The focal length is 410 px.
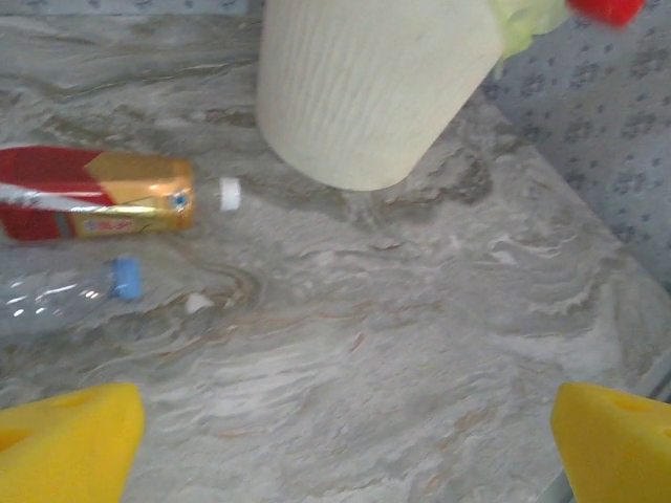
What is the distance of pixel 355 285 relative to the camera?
1.368 ft

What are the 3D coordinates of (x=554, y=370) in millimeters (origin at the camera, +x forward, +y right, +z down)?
(440, 230, 128)

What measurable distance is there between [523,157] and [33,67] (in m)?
0.651

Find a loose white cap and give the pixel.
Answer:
(231, 193)

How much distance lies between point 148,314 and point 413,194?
331 millimetres

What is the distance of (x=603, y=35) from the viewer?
612 mm

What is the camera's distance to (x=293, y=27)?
0.354 metres

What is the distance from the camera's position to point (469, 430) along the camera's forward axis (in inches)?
14.71

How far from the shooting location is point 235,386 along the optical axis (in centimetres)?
33.0

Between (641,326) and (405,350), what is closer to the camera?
(405,350)

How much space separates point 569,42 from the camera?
651mm

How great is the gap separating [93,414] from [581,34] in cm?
79.1

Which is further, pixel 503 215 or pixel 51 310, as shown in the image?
pixel 503 215

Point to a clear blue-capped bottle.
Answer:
(62, 293)

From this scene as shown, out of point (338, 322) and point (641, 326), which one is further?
point (641, 326)

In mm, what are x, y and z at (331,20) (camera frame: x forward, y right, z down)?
(325, -7, -184)

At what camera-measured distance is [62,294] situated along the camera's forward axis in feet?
0.949

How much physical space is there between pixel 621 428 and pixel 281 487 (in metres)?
0.287

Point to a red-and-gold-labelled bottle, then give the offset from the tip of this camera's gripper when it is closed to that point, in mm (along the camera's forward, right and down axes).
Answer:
[94,193], offset (220, -190, -80)

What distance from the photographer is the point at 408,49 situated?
1.061ft
